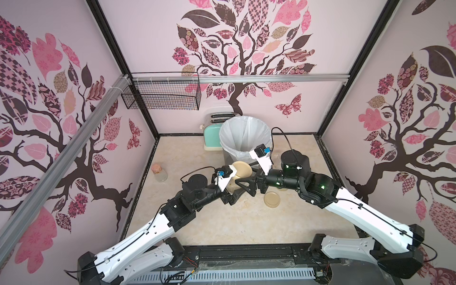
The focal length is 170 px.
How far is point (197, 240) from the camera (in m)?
0.803
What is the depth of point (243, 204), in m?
0.911
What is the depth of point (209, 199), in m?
0.564
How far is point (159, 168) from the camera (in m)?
0.926
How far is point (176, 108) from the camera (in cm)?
88.9
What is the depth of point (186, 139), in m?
1.218
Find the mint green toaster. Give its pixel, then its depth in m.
(211, 130), 1.025 m
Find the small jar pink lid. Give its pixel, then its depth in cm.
(160, 173), 93.8 cm
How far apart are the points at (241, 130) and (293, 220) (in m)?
0.536
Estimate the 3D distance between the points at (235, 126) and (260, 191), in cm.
48.1
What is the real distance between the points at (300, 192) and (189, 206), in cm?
32.8
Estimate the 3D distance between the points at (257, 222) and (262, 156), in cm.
48.2
